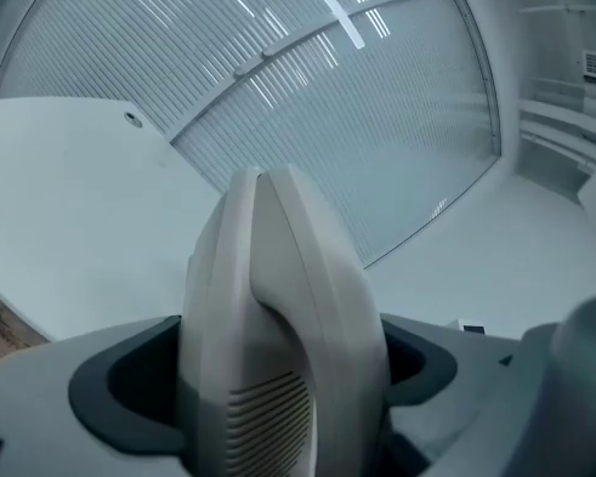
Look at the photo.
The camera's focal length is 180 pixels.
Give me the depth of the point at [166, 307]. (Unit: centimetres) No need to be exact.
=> 21 cm
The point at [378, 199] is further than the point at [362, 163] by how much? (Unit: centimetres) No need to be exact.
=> 12 cm
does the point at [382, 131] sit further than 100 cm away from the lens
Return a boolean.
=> false
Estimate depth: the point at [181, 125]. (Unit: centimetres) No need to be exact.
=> 45 cm
